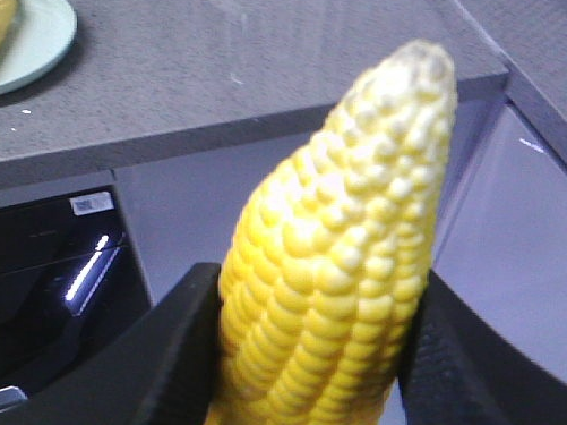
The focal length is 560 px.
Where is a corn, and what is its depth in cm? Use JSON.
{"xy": [327, 264], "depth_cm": 9.3}
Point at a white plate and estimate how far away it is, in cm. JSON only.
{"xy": [43, 28], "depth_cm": 62.3}
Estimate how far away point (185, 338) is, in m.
0.09
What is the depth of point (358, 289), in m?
0.09
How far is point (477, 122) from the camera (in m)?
0.72
